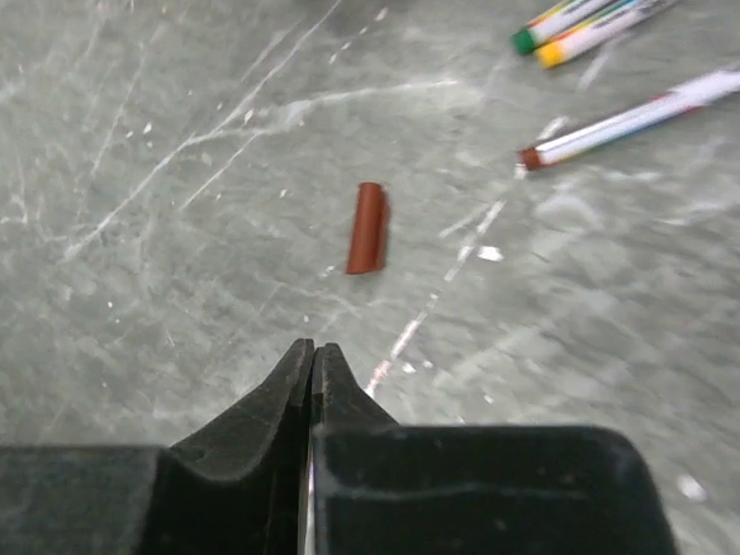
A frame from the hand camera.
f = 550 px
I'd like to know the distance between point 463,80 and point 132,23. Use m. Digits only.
0.208

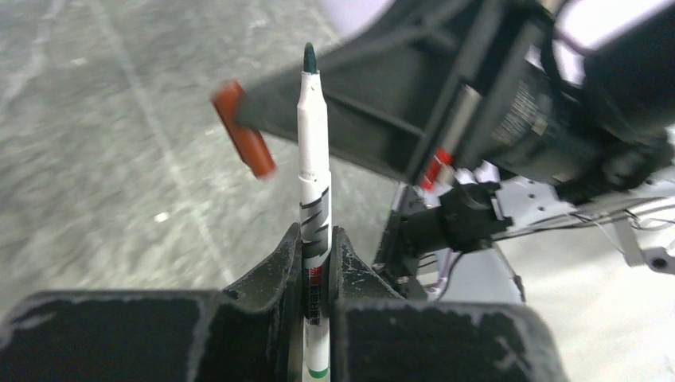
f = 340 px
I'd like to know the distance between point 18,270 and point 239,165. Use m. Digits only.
0.183

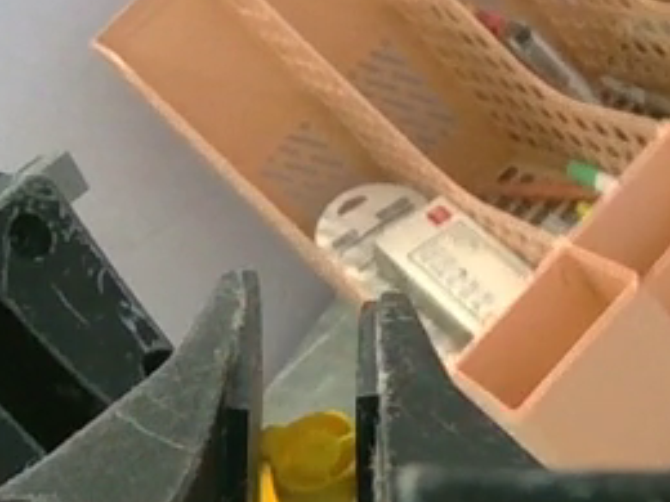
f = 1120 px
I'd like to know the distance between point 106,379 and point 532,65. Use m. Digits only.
0.508

